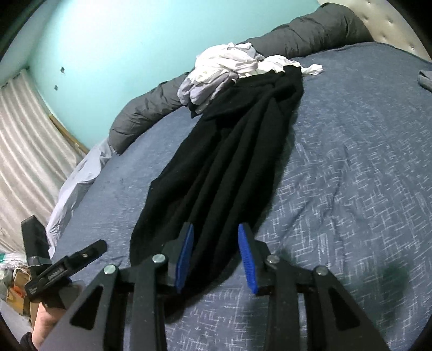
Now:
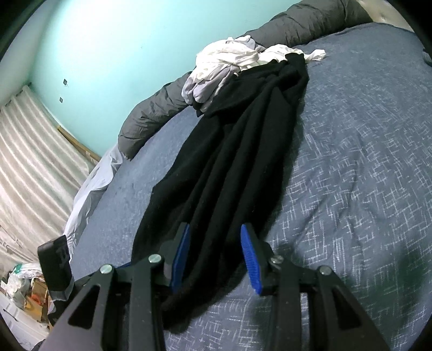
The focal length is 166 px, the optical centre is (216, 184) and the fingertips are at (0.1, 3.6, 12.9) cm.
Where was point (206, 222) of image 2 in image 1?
[202, 219]
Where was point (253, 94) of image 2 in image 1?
[251, 102]
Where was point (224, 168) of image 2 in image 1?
[221, 170]
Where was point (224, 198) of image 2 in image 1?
[220, 197]
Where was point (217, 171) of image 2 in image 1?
[214, 173]
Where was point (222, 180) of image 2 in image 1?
[218, 181]
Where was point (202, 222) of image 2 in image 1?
[199, 220]
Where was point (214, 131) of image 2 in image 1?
[211, 135]
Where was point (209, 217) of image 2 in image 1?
[205, 215]
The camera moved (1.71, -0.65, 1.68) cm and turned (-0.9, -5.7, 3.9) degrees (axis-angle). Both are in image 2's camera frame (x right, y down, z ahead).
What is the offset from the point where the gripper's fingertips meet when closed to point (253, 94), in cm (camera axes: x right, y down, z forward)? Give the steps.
In image 1: (251, 102)
Lens distortion: too large to triangulate
Depth by eye ≈ 27.5 cm
Right of the camera ≈ 7.1 cm
Down from the camera ≈ -16.9 cm
From the fingertips = (right, down, depth) − fingertips = (7.1, -16.9, 27.5) − (0.1, 3.6, 12.9) = (7.0, -20.5, 14.6) cm
Would closing now pinch that exact spot? no
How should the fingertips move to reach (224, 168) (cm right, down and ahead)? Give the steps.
In image 1: (221, 170)
Lens distortion: small
Corrected for the turn = (221, 170) rotated by (0.9, 5.7, -3.9) degrees = (237, 166)
Disparity in x = 237 − 224 = 13 px
Pixels from centre = 237 − 216 = 21 px
Depth = (focal length × move right − pixels from centre × move ahead) / disparity = (166 × 1.71 − 21 × 1.68) / 13 = (283.86 − 35.28) / 13 = 248.58 / 13 = 19.1 cm
Right of the camera = (x − centre x) × depth / focal length = (224 − 216) × 19.1 / 166 = 0.9 cm
Down from the camera = (y − centre y) × depth / focal length = (168 − 184) × 19.1 / 166 = -1.8 cm
From the fingertips = (right, down, depth) − fingertips = (0.9, -1.8, 19.1) − (0.1, 3.6, 12.9) = (0.8, -5.4, 6.2) cm
Would closing now pinch that exact spot? no
